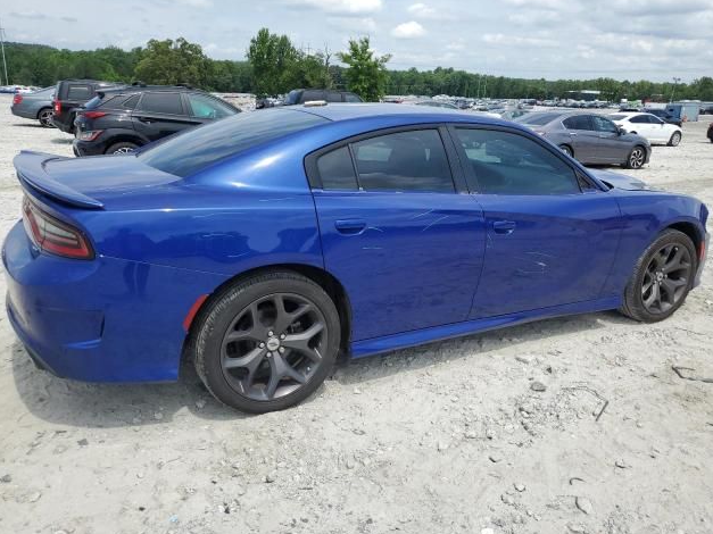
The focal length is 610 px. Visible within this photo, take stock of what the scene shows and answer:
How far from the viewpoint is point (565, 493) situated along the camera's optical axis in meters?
2.71

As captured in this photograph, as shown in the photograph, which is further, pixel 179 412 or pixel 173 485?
pixel 179 412

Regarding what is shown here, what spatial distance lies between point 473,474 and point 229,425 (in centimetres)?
124

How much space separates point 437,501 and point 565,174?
2432 mm

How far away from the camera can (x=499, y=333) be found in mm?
4355

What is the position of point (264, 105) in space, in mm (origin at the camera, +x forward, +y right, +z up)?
(27770, -4222, 7429)

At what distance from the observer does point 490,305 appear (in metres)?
3.75

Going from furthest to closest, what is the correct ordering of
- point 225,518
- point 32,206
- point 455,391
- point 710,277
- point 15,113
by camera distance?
point 15,113
point 710,277
point 455,391
point 32,206
point 225,518

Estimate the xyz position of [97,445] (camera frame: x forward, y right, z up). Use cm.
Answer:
(288, -123, -85)

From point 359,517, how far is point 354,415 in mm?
787

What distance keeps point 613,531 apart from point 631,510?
0.61ft

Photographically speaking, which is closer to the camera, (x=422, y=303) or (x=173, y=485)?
(x=173, y=485)

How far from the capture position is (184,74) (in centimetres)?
7466

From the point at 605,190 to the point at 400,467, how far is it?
2536 mm

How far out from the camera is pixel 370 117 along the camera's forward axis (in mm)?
3455

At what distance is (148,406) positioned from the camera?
3.24 metres

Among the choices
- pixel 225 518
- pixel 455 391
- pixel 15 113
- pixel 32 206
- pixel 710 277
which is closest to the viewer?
pixel 225 518

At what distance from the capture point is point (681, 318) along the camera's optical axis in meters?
4.80

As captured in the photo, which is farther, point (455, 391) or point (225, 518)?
point (455, 391)

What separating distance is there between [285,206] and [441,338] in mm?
1301

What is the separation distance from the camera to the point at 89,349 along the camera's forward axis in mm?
2736

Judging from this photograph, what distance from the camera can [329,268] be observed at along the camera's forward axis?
3.11 m

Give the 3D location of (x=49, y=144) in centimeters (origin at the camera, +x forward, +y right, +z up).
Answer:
(1616, -818, 326)
